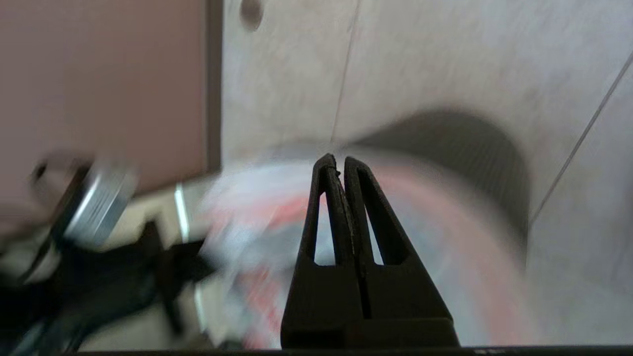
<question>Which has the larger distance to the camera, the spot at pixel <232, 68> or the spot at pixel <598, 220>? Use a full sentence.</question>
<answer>Of the spot at pixel <232, 68> and the spot at pixel <598, 220>, the one farther from the camera is the spot at pixel <232, 68>.</answer>
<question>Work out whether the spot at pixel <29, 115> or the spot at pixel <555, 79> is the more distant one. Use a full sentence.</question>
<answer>In this photo, of the spot at pixel <29, 115> and the spot at pixel <555, 79>, the more distant one is the spot at pixel <29, 115>.</answer>
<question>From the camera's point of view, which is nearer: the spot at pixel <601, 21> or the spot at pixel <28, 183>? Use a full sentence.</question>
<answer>Comparing how far the spot at pixel <601, 21> and the spot at pixel <28, 183> are from the camera, the nearer is the spot at pixel <601, 21>.</answer>
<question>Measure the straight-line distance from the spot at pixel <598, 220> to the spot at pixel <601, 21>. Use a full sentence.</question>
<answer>The vector from the spot at pixel <598, 220> to the spot at pixel <601, 21> has a length of 19.6 centimeters.</answer>
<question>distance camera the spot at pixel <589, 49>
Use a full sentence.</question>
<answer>The spot at pixel <589, 49> has a depth from the camera of 29.0 centimeters.</answer>
